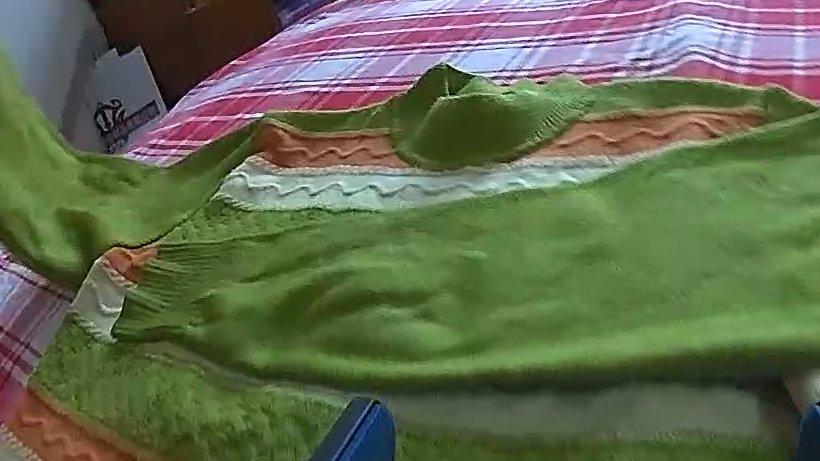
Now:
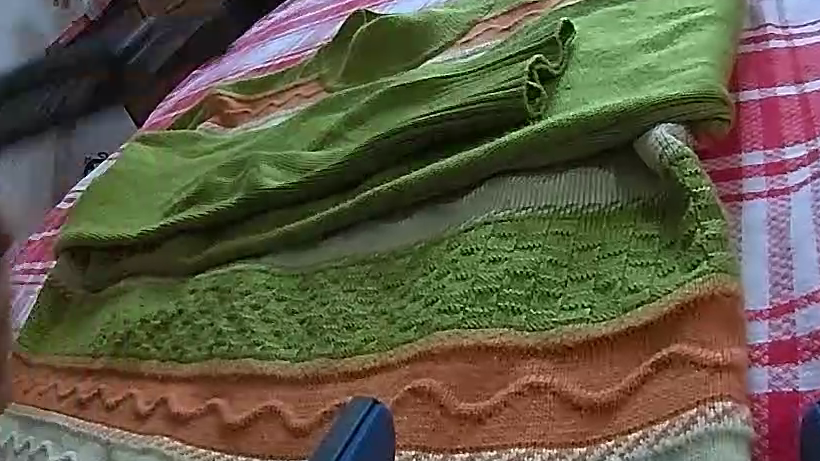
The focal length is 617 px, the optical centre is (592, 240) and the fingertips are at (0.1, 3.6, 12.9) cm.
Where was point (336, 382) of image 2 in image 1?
out of view
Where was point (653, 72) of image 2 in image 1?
[802, 287]
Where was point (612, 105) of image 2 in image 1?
[766, 326]
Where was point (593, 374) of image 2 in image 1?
out of view
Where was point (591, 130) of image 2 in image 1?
[748, 361]
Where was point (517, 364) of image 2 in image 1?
out of view
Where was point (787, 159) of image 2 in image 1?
out of view
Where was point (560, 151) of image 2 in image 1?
[711, 372]
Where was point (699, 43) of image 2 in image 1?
out of view
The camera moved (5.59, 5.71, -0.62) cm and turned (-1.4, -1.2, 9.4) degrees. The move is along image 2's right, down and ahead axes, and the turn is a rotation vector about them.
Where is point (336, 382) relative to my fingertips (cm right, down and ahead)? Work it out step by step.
Match in image 1: out of view, so can't triangulate
Estimated depth: about 15.5 cm
Right of the camera: about -7.0 cm
Down from the camera: about 3.9 cm
Offset = (right, down, depth) - fingertips = (-7.0, 3.9, 15.5) - (0.1, 3.6, 12.9) = (-7.1, 0.3, 2.6) cm
Between the fingers? no
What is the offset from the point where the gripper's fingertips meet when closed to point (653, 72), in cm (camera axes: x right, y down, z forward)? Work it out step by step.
Match in image 1: (802, 287)
Lens distortion: small
With the camera's turn undone = (802, 287) rotated by (1.4, 1.2, -9.4) degrees = (820, 236)
Disparity in x = 820 - 653 = 167 px
Pixels from centre = 820 - 592 = 228 px
Depth = (focal length * move right - pixels from centre * move ahead) / disparity = (617 * 5.59 - 228 * (-0.62)) / 167 = (3449.03 - (-141.36)) / 167 = 3590.39 / 167 = 21.5 cm
Right of the camera: about 2.2 cm
Down from the camera: about -6.1 cm
Offset = (right, down, depth) - fingertips = (2.2, -6.1, 21.5) - (0.1, 3.6, 12.9) = (2.1, -9.7, 8.6) cm
Between the fingers? no
